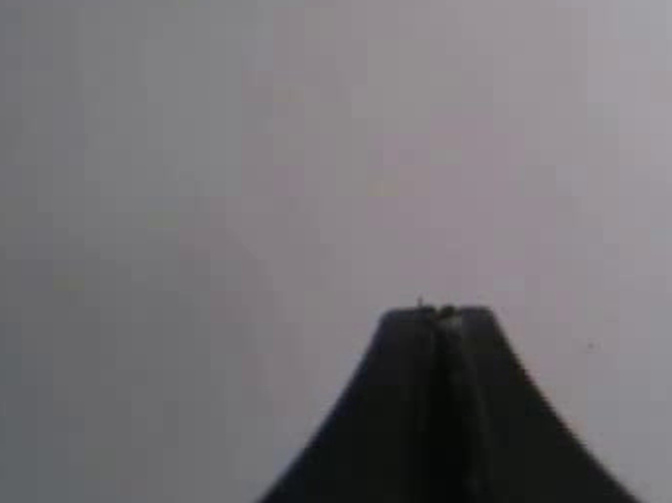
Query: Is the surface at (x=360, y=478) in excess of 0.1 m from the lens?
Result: No
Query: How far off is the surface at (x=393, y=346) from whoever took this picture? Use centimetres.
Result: 10.5
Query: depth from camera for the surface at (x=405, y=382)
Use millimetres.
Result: 97
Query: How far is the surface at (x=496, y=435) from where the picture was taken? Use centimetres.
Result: 8.7
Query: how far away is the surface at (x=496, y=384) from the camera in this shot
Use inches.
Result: 3.8
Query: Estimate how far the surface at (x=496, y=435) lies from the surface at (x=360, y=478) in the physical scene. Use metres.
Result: 0.013
